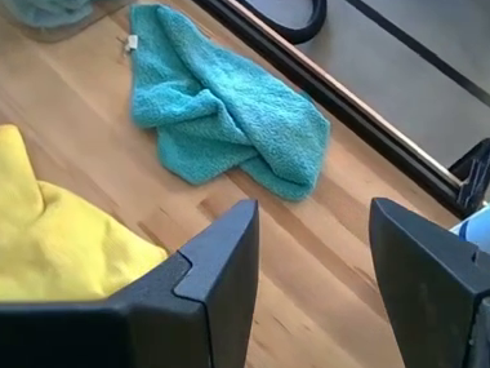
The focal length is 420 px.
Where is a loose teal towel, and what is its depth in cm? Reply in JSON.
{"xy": [228, 116], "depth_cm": 39.4}
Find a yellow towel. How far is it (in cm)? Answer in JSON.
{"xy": [3, 227], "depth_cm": 30.8}
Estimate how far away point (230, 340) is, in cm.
7.1
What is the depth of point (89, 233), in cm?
32.7
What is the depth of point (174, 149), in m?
0.393
